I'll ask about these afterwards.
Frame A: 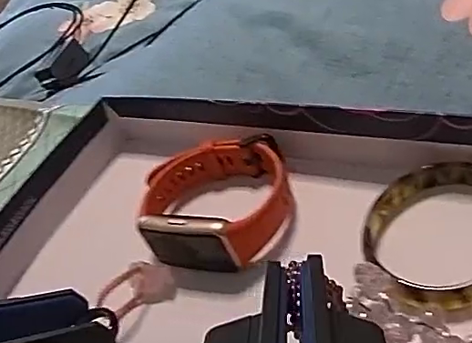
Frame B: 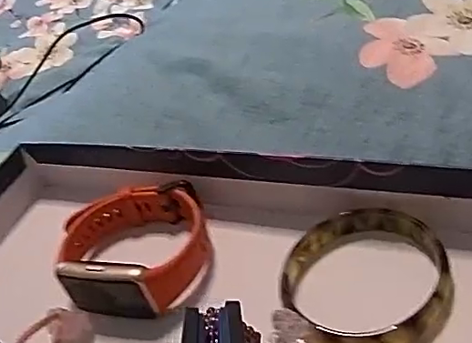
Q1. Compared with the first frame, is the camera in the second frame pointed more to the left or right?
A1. right

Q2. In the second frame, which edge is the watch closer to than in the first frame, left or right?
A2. left

